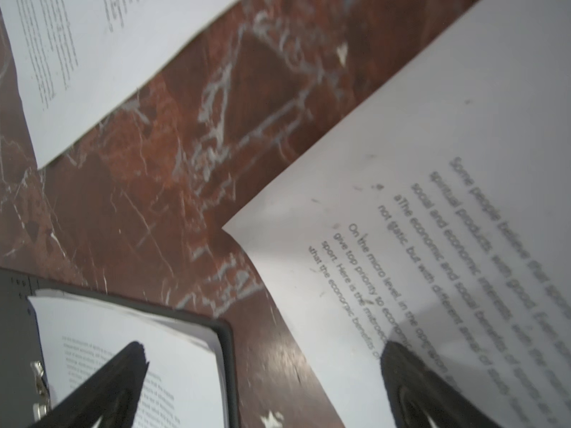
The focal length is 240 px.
[request] Say the robot moves its gripper 0.052 meters forward in the direction it's pointing. Would the fingertips end up past where they'd be level with the metal clip at x=43, y=390? Reply YES or NO.
[reply] NO
[request] Is the metal clip at x=43, y=390 to the right or left of the gripper in the image?
[reply] left
